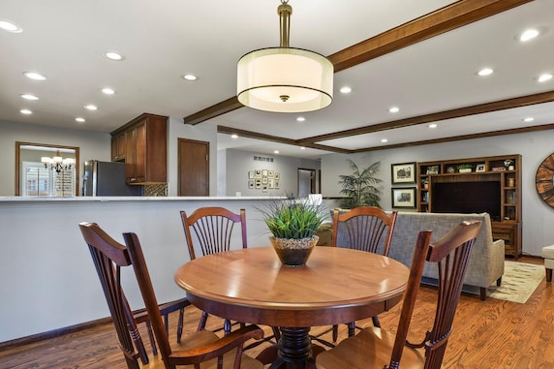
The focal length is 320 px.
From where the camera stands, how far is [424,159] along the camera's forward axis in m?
7.25

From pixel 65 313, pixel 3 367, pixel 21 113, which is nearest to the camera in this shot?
pixel 3 367

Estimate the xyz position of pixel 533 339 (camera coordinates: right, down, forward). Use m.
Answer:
(1.98, 1.20, 2.35)

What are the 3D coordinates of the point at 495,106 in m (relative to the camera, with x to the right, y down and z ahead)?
(2.94, -1.05, 4.15)

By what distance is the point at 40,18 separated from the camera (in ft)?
7.46

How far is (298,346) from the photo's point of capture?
1597 mm

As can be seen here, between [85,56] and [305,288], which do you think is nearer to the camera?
[305,288]

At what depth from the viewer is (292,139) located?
7.08 metres

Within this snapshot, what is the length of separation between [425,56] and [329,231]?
2687 mm

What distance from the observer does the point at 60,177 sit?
245 inches

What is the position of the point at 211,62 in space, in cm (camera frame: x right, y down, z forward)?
(-60, -112, 295)

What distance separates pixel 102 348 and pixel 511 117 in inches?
242

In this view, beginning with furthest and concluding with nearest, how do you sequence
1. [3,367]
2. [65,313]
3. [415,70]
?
[415,70]
[65,313]
[3,367]

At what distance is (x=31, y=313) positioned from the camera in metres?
2.43

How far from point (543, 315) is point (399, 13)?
9.71 feet

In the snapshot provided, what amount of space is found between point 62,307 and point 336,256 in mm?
2257

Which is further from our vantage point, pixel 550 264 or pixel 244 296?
pixel 550 264

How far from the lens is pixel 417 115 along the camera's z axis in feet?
16.2

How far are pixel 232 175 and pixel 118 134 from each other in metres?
3.40

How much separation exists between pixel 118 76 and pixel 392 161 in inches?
252

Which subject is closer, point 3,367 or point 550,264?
point 3,367

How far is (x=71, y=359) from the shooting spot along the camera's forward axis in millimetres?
2161

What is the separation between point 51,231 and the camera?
8.24 ft
